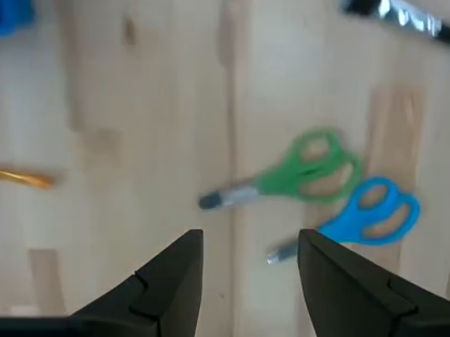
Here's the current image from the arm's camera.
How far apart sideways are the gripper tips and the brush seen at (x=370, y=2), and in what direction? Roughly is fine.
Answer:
9 centimeters to the right.
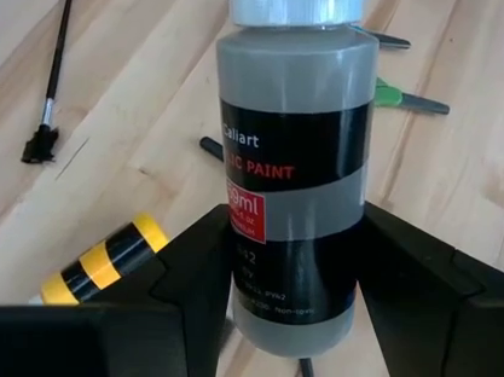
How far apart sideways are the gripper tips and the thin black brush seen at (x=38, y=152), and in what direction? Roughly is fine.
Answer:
17 centimeters to the left.
